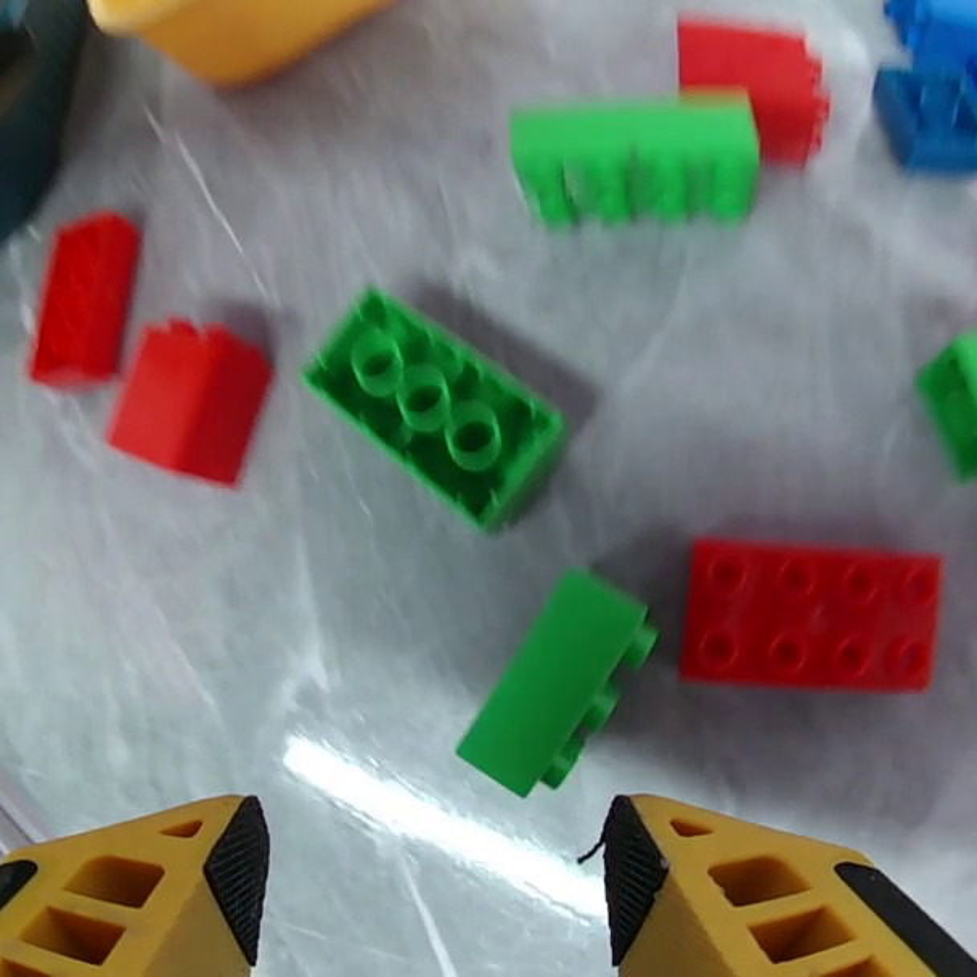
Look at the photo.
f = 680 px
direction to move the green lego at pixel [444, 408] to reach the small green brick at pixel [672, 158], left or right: right
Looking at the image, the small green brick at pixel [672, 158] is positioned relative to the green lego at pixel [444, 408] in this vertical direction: up.
